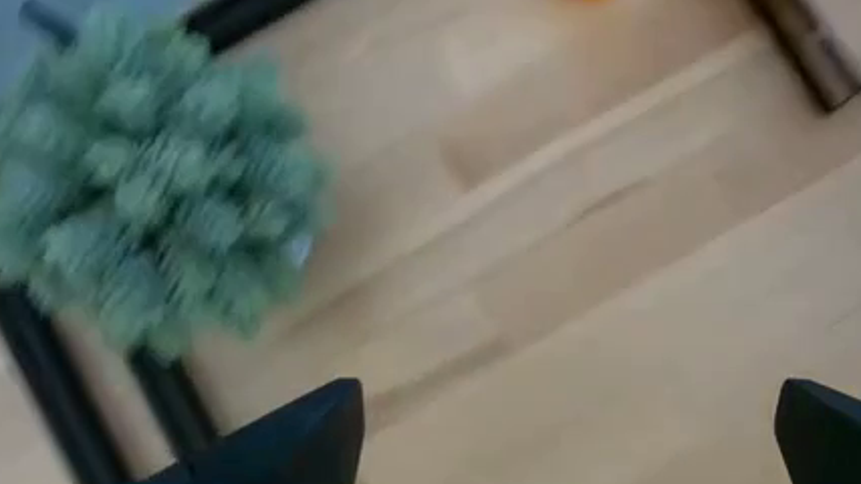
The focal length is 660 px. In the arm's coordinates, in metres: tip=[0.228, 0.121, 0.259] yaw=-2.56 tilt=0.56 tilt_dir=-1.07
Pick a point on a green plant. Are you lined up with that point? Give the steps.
Green plant: pixel (140, 174)
Where the gripper would land: (503, 433)
Gap right in the picture: about -0.141 m
Gap up in the picture: about 0.093 m
Picture right, in the arm's axes = (cos(yaw), sin(yaw)) = (cos(-2.56), sin(-2.56)) = (-0.836, -0.549)
Picture up, in the arm's axes = (-sin(yaw), cos(yaw)) = (0.549, -0.836)
Move = gap right * picture right + gap up * picture up = -0.141 * (-0.836, -0.549) + 0.093 * (0.549, -0.836) = (0.169, 0.000) m
Target = tip + move = (0.228, 0.121) + (0.169, 0.000) = (0.397, 0.121) m
Length of the move = sqrt(0.169^2 + 0.000^2) = 0.169 m
Lined up (within 0.02 m)? 0.169 >= 0.02, so no
